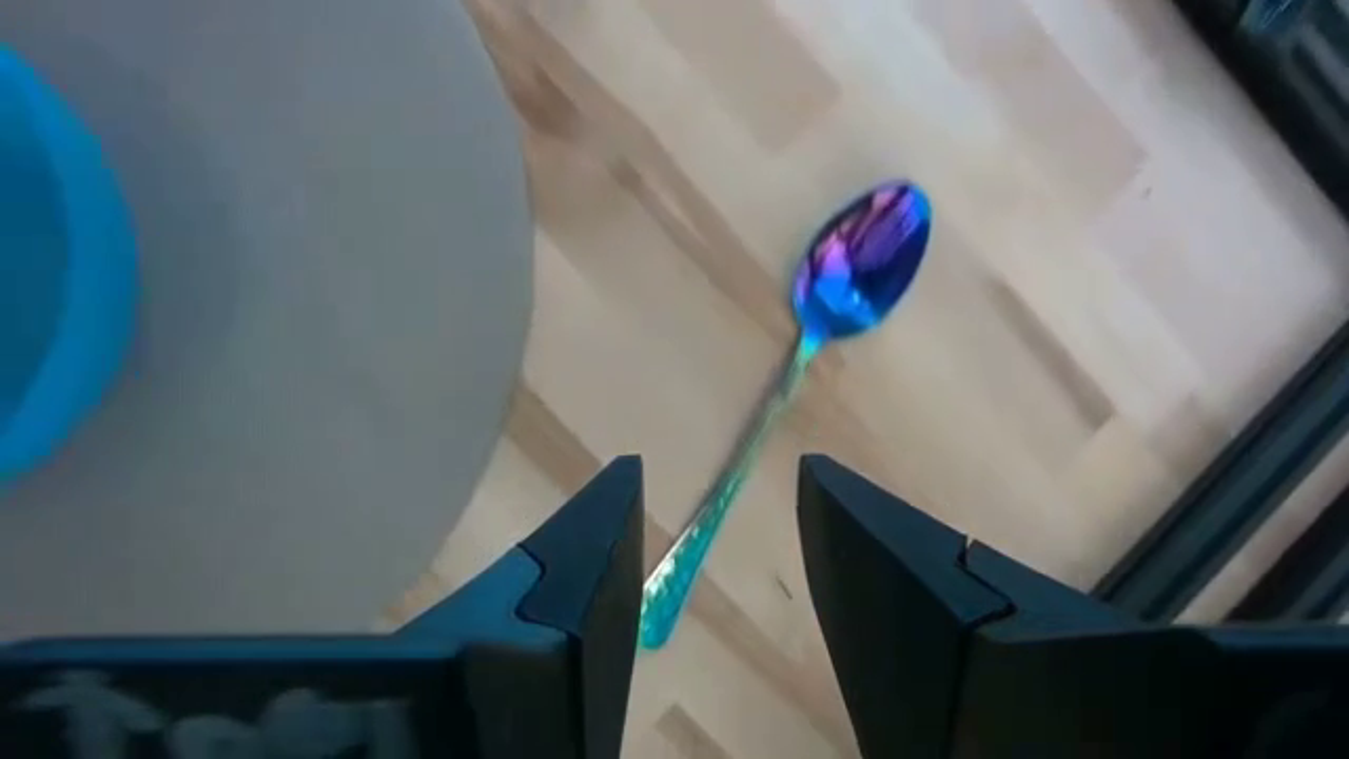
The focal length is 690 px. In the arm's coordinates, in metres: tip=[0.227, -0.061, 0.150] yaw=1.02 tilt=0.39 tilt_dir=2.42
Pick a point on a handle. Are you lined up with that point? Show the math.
Handle: pixel (667, 587)
Spot straight below the gripper: (668, 429)
Offset right in the image ≈ 0.000 m
Offset up in the image ≈ -0.062 m
Image right, in the arm's axes = (cos(yaw), sin(yaw)) = (cos(1.02), sin(1.02)) = (0.523, 0.852)
Image up, in the arm's axes = (-sin(yaw), cos(yaw)) = (-0.852, 0.523)
Move = offset right × image right + offset up × image up = 0.000 × (0.523, 0.852) + (-0.062) × (-0.852, 0.523) = (0.053, -0.032) m
Target = tip + move = (0.227, -0.061) + (0.053, -0.032) = (0.280, -0.093) m
Distance to move = √(0.053² + (-0.032)²) = 0.062 m
Lined up (within 0.02 m)? 0.062 ≥ 0.02, so no
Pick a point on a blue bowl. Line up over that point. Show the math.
Blue bowl: pixel (68, 241)
Spot straight below the gripper: (668, 429)
Offset right in the image ≈ -0.170 m
Offset up in the image ≈ 0.057 m
Image right, in the arm's axes = (cos(yaw), sin(yaw)) = (cos(1.02), sin(1.02)) = (0.523, 0.852)
Image up, in the arm's axes = (-sin(yaw), cos(yaw)) = (-0.852, 0.523)
Move = offset right × image right + offset up × image up = -0.170 × (0.523, 0.852) + 0.057 × (-0.852, 0.523) = (-0.137, -0.115) m
Target = tip + move = (0.227, -0.061) + (-0.137, -0.115) = (0.090, -0.176) m
Distance to move = √((-0.137)² + (-0.115)²) = 0.179 m
Lined up before the move (within 0.02 m)? 0.179 ≥ 0.02, so no
